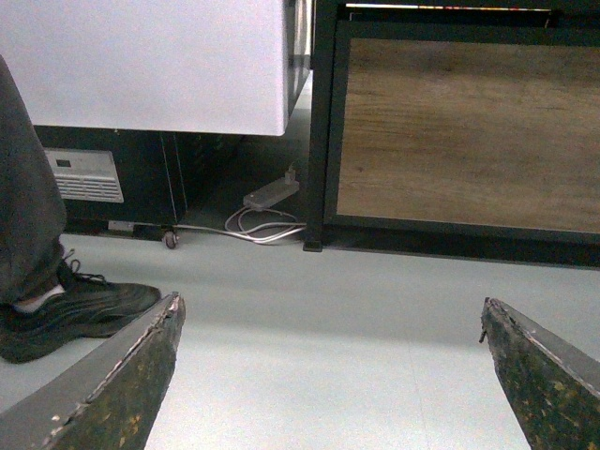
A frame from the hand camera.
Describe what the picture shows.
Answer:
A low view across a pale floor shows a person's dark shoe and trouser leg on the left, black-framed furniture with a brown panel, a power strip with cables, and two gripper fingers at the lower edges.
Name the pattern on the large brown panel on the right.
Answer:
Wood grain
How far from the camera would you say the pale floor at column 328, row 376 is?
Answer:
~68.9cm
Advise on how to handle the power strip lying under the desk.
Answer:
Grip it by its casing rather than pulling on the cable, and keep it dry.
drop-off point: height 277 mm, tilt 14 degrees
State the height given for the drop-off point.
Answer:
The drop-off point's height is 277 mm.
